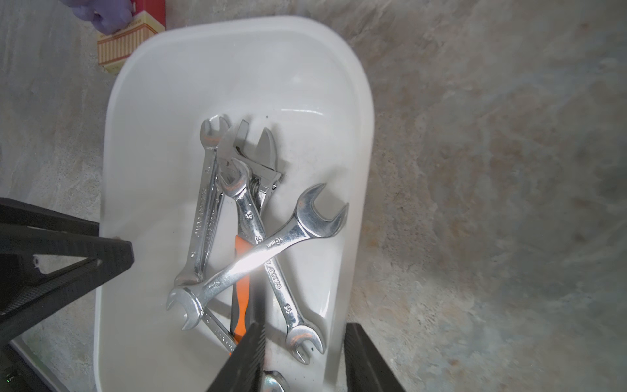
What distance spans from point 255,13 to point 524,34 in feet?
0.593

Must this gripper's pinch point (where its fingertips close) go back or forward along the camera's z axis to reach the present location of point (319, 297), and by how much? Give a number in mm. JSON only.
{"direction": "forward", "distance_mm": 67}

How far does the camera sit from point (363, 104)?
0.083 m

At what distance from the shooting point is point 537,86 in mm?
121

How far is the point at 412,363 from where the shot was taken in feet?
0.476

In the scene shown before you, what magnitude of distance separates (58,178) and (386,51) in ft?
1.327

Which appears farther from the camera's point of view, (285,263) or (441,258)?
(285,263)

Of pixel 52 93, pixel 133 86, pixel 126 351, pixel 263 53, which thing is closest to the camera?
pixel 263 53

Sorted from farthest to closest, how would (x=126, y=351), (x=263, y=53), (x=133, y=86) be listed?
(x=126, y=351) > (x=133, y=86) > (x=263, y=53)

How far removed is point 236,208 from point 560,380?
226 millimetres

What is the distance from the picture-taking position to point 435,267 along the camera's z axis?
139 millimetres

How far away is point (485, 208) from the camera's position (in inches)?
5.11

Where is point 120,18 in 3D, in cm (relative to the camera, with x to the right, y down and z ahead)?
(-16.3, -15.1, 19.3)

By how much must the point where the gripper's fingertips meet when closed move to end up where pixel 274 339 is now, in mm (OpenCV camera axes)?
(-26, 50, 77)

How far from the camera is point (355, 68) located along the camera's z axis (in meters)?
0.085

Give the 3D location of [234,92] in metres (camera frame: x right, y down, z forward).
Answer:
(-0.052, -0.075, 0.160)

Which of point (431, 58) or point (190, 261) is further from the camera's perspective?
point (190, 261)

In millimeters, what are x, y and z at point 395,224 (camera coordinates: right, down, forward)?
(59, 14, 146)

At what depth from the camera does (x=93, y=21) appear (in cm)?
19.3

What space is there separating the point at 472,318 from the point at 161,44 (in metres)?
0.238

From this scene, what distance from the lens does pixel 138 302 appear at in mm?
173

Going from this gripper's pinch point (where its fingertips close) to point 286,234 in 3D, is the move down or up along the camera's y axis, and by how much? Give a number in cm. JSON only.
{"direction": "up", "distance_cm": 3.0}

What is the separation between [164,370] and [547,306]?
266 mm

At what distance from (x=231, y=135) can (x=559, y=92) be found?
20.6cm

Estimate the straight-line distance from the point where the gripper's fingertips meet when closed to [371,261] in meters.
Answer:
0.073

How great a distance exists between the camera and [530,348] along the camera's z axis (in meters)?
0.124

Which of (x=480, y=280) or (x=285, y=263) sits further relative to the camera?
(x=285, y=263)
